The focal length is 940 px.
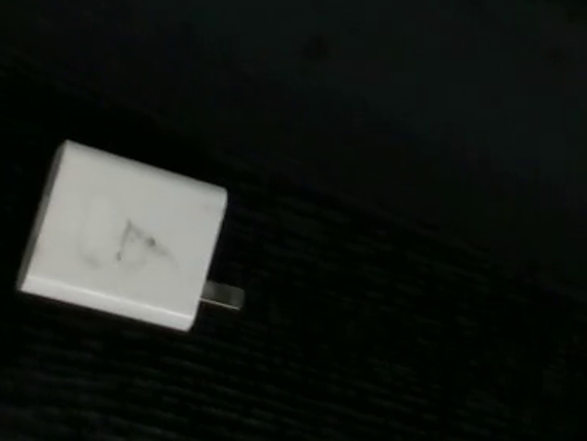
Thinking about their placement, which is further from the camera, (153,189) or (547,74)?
(547,74)

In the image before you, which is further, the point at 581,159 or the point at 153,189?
the point at 581,159

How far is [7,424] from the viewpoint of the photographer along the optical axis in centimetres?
30.2

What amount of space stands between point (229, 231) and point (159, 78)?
6.5cm

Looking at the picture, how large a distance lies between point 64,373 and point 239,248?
0.07 m

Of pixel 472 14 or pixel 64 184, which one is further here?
pixel 472 14

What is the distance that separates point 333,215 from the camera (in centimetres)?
36.0

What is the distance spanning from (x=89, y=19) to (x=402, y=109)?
0.432 ft

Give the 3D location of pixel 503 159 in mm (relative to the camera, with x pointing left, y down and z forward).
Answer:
(-89, -26, 399)

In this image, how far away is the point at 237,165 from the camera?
35.3 centimetres

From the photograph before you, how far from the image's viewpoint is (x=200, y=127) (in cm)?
35.3

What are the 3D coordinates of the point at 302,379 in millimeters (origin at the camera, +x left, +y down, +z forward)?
(-3, 58, 342)

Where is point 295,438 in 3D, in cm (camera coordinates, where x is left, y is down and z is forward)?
(-0.1, 7.8, 33.8)

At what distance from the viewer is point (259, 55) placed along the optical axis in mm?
374

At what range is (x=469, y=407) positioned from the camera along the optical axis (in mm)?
368

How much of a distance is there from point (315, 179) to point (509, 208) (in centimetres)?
8.8

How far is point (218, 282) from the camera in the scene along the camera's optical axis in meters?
0.33

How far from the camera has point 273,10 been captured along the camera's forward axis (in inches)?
14.97

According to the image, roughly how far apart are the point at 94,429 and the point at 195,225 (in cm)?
7.8

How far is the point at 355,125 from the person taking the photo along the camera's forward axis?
1.251 ft

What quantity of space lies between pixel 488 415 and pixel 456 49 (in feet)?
0.51
